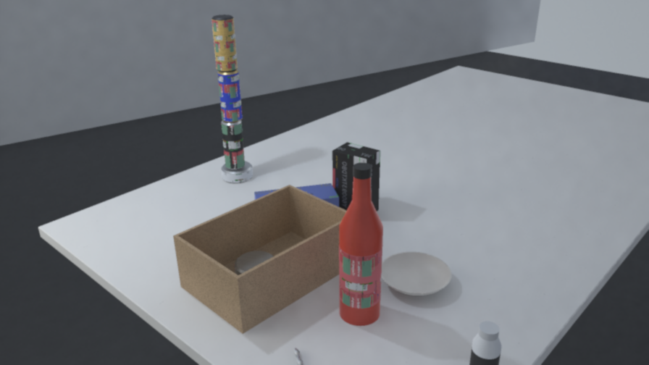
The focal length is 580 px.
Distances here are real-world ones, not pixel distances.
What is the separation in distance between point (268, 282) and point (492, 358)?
399 millimetres

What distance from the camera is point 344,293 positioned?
3.373ft

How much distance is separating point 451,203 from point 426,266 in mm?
309

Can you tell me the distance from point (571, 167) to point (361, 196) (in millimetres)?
938

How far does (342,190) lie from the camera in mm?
1386

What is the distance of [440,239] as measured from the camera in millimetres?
1303

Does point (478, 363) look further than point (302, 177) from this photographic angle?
No

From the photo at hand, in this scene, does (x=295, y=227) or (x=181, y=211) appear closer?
(x=295, y=227)

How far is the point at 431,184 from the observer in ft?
5.091

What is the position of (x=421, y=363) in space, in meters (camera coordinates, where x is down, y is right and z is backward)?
(0.301, 0.161, -0.959)

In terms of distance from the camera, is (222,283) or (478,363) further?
(222,283)

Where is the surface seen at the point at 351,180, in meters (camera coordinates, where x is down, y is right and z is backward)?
(-0.004, 0.064, -1.357)

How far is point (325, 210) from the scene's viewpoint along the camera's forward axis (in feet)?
4.002

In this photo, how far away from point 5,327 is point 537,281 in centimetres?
181.4

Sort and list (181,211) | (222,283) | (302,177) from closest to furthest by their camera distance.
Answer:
(222,283) → (181,211) → (302,177)

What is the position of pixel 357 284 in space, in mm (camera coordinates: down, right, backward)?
(178, 57, -1004)

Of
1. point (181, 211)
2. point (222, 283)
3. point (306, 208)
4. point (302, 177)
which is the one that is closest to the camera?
point (222, 283)

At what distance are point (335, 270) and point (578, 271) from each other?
502 mm

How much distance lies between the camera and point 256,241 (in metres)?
1.263

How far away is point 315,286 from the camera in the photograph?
44.91 inches

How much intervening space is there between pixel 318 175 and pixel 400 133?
408mm

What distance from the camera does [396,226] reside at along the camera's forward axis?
1.357 meters

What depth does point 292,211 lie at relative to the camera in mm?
1307
